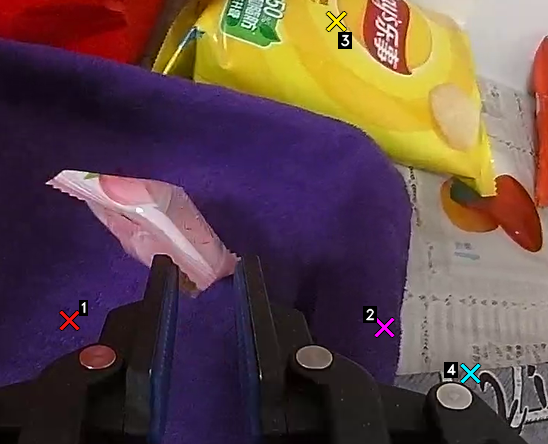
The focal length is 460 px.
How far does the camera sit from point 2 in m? 0.155 meters
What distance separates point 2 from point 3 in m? 0.145 meters
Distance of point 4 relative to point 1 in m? 0.165 meters
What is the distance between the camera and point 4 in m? 0.183 meters
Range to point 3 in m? 0.209 meters
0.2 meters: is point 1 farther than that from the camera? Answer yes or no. No
